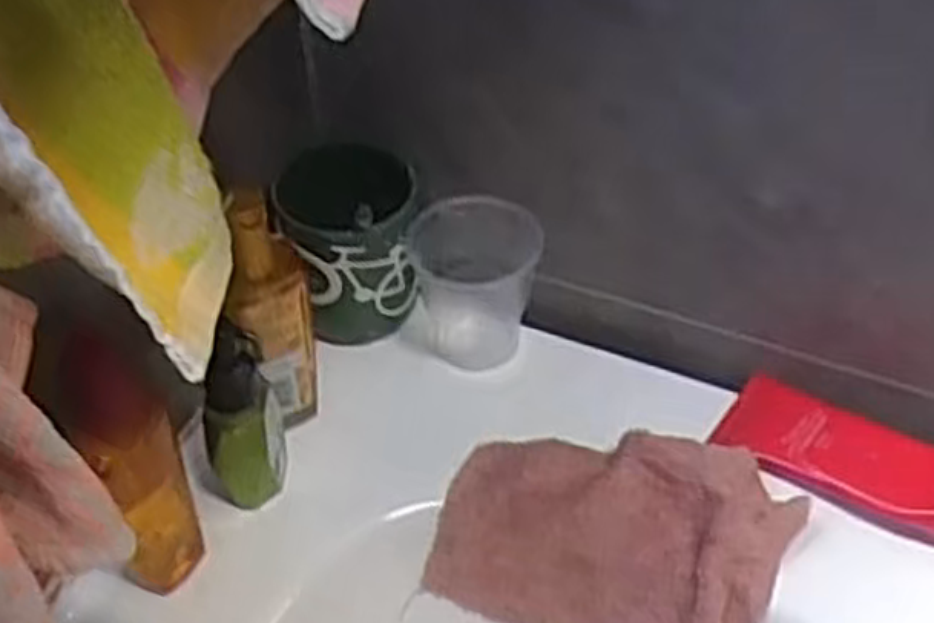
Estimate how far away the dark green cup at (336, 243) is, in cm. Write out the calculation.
Opposite edges: (344, 142), (344, 345)
True size: about 11.9 cm
Size in the image = 345 - 142 = 203 px
Focal length: about 1140 px
Depth = focal length * true size / size in the image = 1140 * 11.9 / 203 = 66.8 cm
